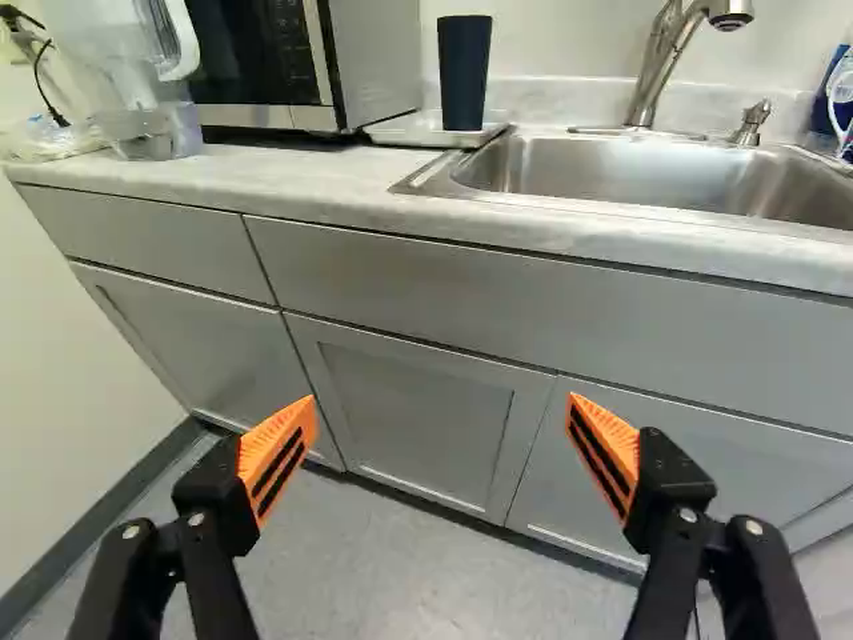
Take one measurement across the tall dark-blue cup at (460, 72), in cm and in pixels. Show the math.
Actual size: about 7.6 cm
Edge pixels: (440, 72), (487, 72)
Size in the image = 487 - 440 = 47 px
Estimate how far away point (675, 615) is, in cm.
7.7
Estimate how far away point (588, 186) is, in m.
0.678
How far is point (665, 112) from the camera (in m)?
0.662
